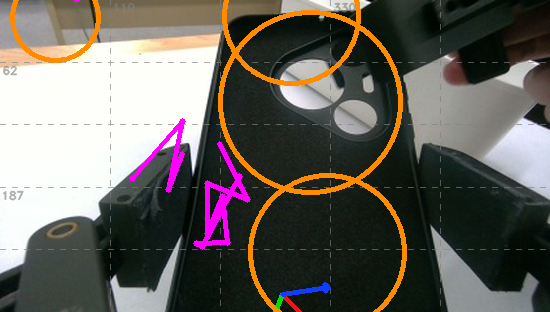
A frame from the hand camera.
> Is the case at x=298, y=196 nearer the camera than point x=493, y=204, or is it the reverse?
Point x=493, y=204
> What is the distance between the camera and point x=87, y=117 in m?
~0.24 m
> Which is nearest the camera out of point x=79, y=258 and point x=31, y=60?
Point x=79, y=258
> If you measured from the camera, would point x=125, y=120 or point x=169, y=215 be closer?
Point x=169, y=215
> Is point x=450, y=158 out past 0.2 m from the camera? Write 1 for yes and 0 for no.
0
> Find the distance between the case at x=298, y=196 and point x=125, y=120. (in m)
~0.22 m
